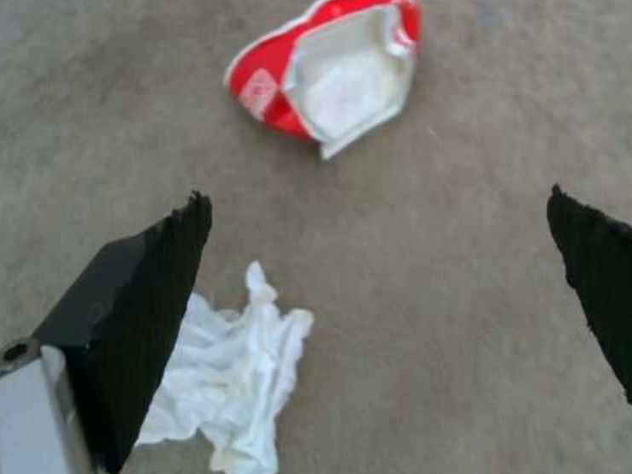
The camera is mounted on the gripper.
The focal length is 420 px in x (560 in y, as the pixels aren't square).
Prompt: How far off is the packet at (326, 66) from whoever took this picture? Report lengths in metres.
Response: about 0.297 metres

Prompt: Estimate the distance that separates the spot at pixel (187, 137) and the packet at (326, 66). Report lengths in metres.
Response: about 0.125 metres

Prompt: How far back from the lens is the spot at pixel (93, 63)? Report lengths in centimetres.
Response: about 38.0 centimetres

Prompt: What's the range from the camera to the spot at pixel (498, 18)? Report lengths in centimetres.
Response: about 34.2 centimetres

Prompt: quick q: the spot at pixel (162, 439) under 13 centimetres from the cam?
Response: no

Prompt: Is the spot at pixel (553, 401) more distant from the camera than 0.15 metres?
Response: yes

